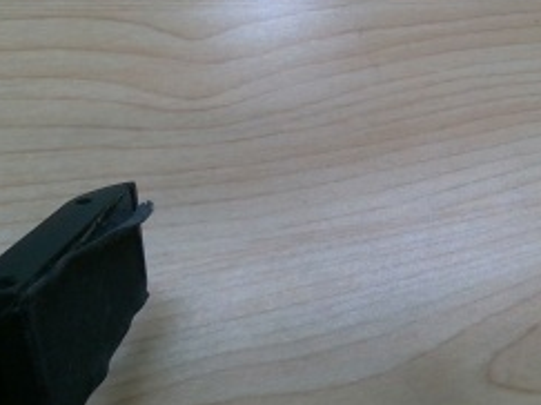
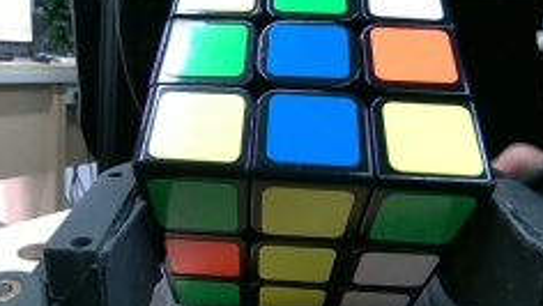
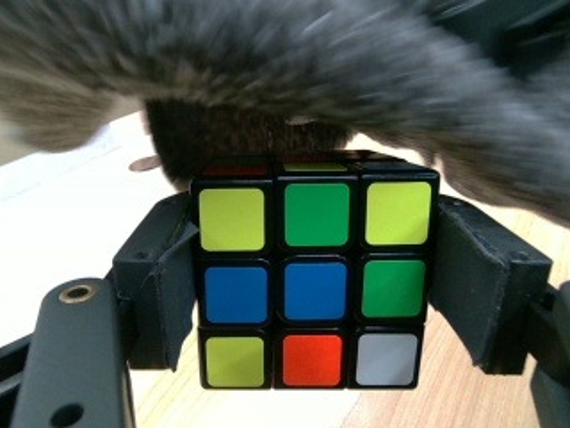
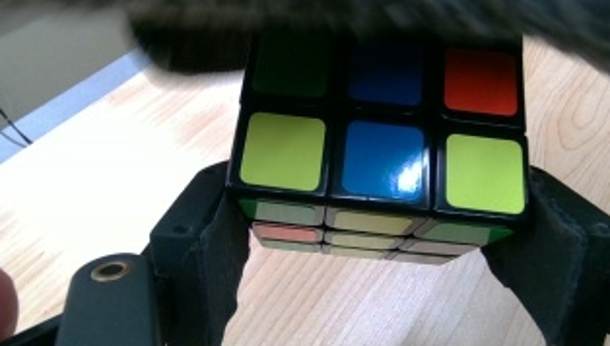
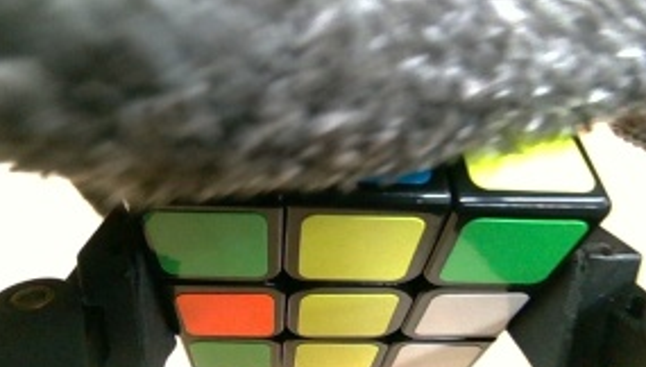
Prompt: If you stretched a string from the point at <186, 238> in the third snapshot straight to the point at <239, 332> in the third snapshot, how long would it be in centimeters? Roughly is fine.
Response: about 3 cm

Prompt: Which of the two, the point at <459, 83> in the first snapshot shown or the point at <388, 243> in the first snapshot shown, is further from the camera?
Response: the point at <459, 83> in the first snapshot shown

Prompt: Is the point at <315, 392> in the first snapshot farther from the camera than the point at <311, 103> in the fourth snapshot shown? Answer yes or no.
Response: yes

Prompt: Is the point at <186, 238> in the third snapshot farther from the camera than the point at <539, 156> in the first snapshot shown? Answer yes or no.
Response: no

